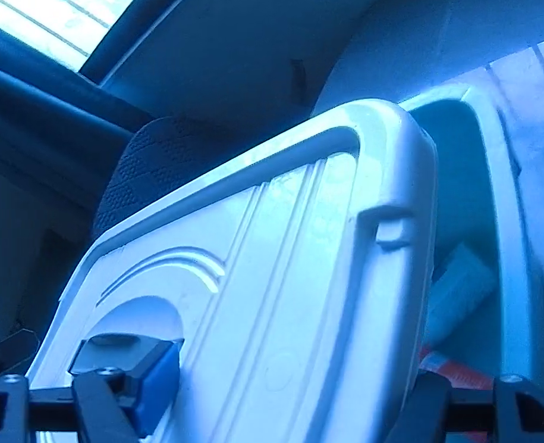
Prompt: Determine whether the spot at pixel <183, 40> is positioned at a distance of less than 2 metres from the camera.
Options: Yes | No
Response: Yes

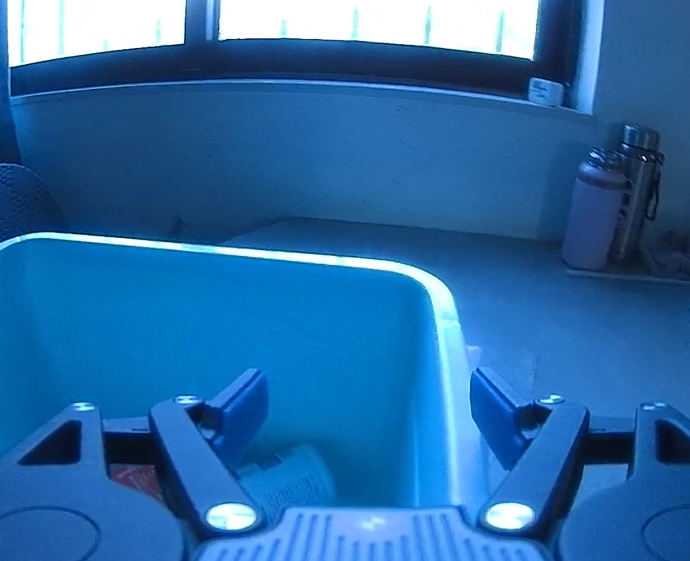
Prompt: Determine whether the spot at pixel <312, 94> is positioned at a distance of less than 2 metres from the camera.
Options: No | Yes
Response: Yes

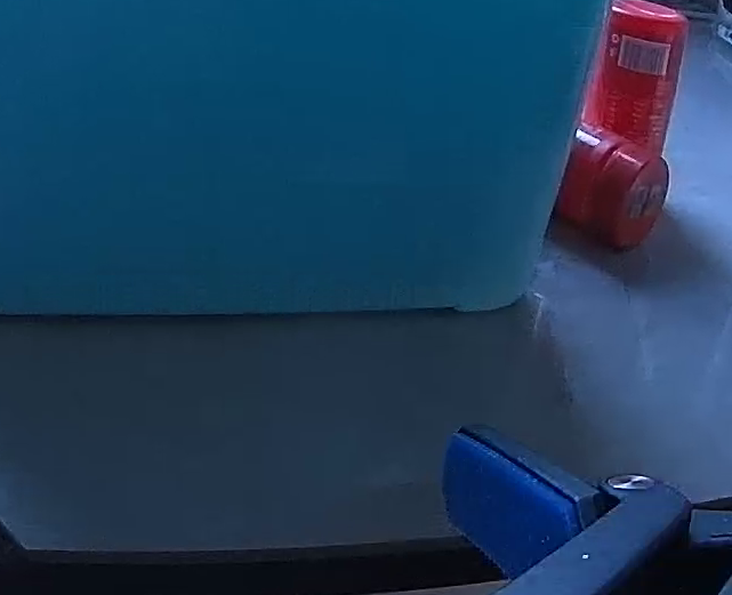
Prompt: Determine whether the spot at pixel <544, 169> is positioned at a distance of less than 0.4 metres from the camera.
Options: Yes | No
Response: Yes

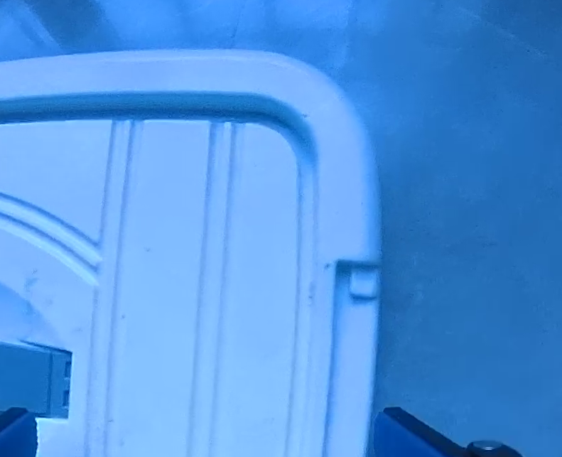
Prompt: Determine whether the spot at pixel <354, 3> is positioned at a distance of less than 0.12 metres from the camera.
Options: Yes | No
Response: No

